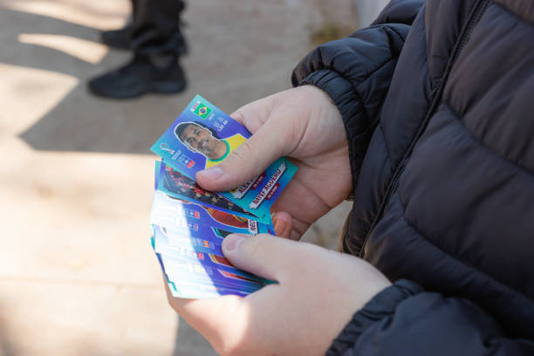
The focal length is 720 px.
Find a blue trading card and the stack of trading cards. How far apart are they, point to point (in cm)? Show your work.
Blue trading card: pixel (212, 147), depth ≈ 39.9 cm
Stack of trading cards: pixel (208, 210), depth ≈ 37.4 cm
Offset across the image ≈ 3.4 cm
Depth offset = 39.9 - 37.4 = 2.5 cm
Total distance = sqrt(offset across the image^2 + depth offset^2) = sqrt(3.4^2 + 2.5^2) = 4.2 cm
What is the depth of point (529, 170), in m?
0.269
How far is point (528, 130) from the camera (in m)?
0.268
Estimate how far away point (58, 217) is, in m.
0.576
